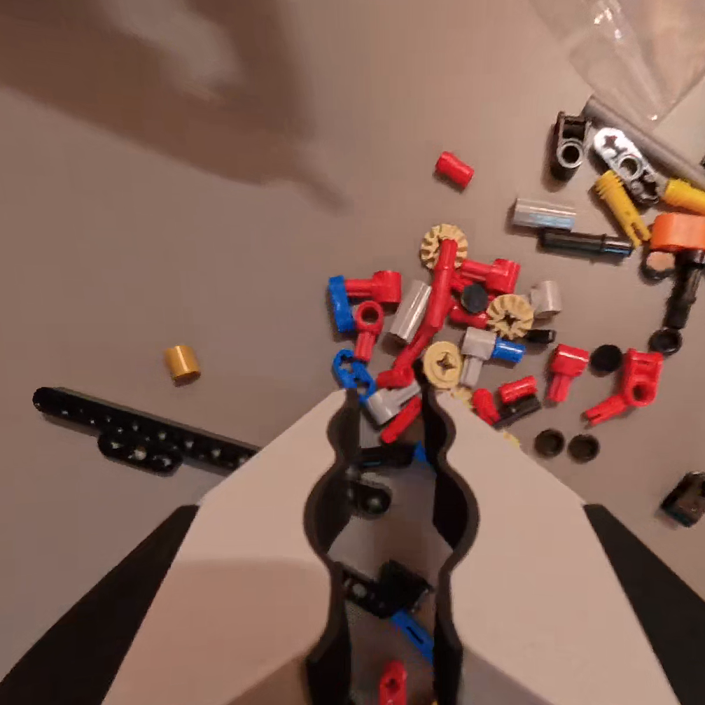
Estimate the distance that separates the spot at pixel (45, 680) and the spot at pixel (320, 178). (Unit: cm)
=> 13.7 centimetres
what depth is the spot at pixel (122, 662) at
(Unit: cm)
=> 6.5 centimetres
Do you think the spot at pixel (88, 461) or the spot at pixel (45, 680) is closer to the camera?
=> the spot at pixel (45, 680)
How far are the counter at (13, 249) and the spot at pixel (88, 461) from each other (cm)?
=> 6.4 centimetres
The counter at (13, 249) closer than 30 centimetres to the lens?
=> yes
